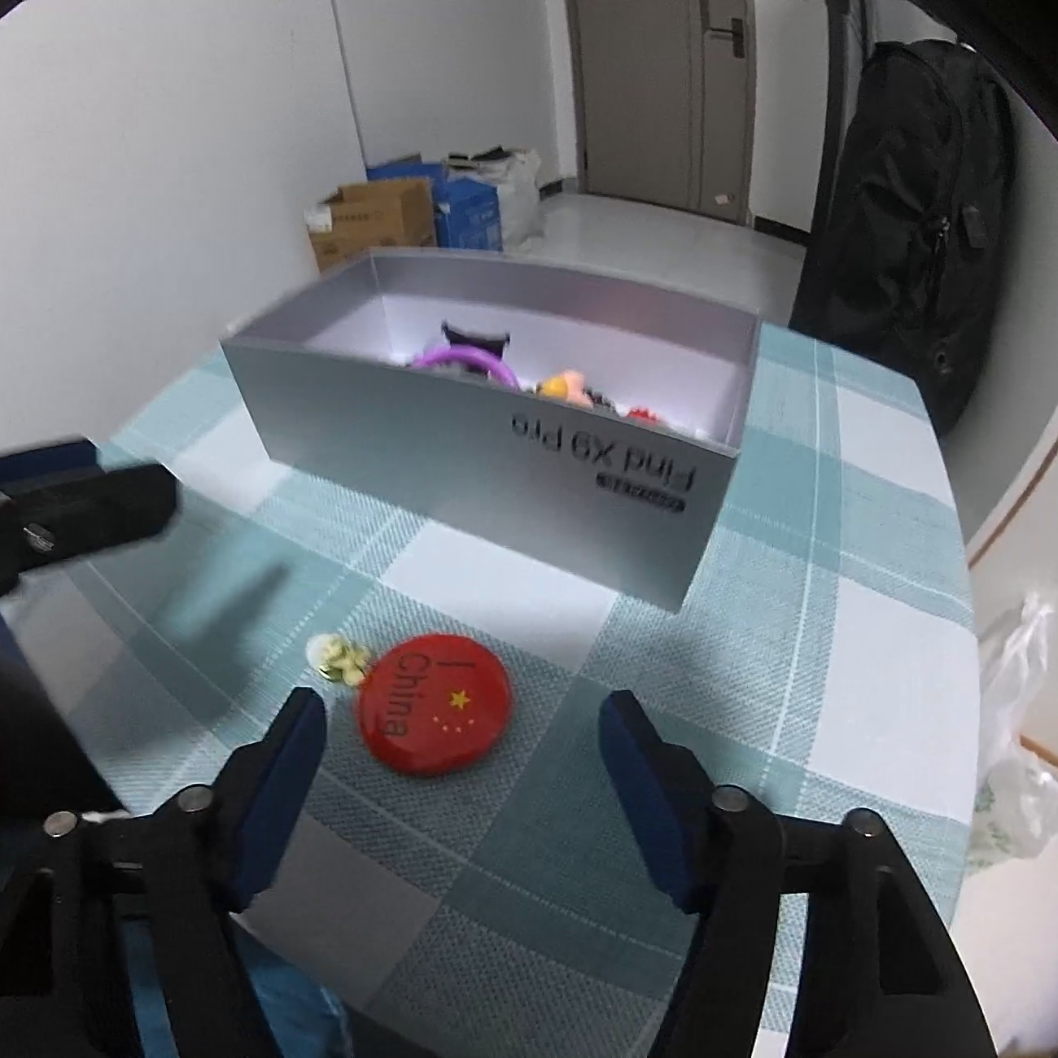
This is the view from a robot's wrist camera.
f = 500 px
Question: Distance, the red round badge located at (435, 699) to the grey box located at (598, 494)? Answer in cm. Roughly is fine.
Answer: About 7cm.

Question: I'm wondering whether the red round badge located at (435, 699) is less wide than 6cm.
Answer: yes

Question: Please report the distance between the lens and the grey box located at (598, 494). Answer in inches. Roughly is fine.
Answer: Its depth is about 5in.

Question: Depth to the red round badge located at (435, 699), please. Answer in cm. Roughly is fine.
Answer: The camera is 13cm from the red round badge located at (435, 699).

